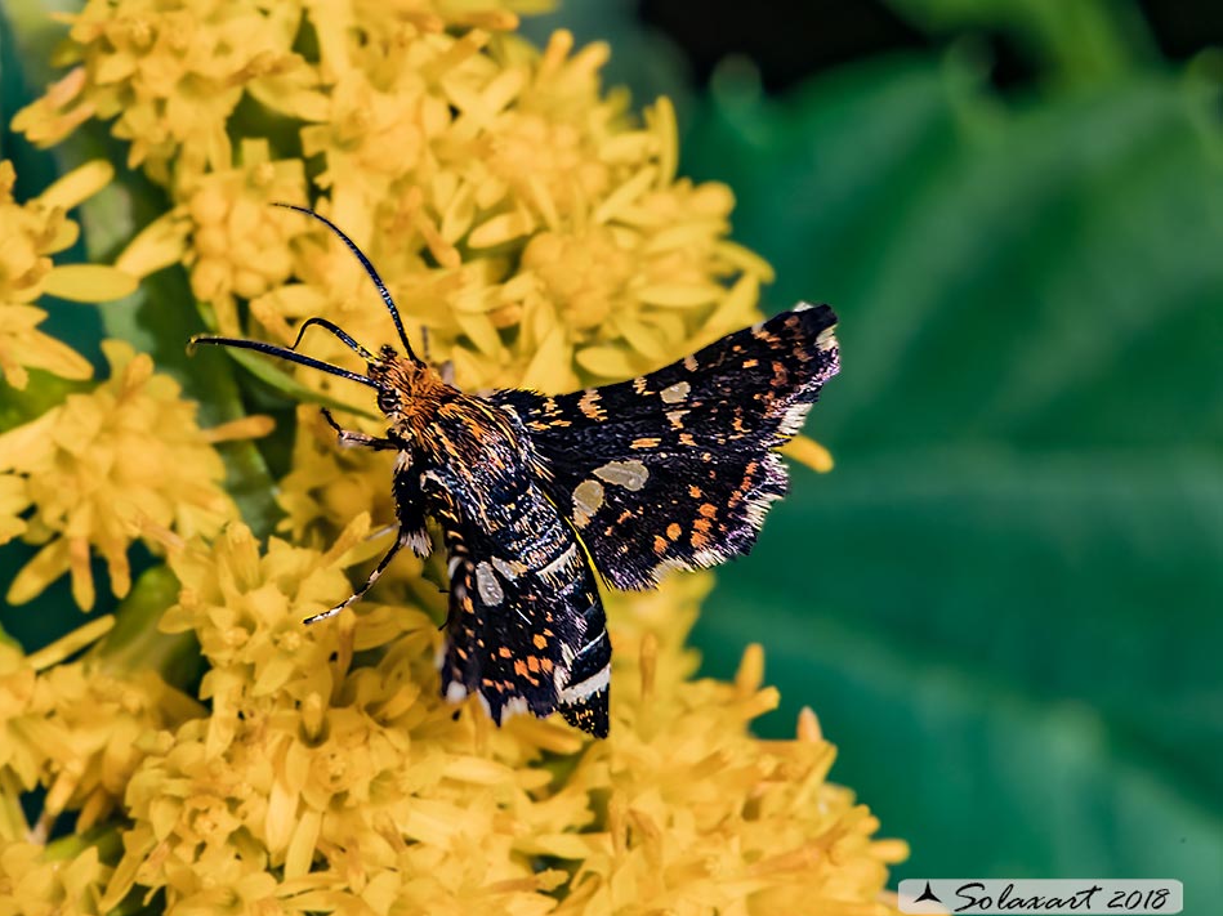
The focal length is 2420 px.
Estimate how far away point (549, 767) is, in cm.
7.0
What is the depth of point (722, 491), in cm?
7.0
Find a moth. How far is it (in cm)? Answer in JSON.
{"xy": [574, 492], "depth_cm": 7.1}
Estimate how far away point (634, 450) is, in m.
0.071
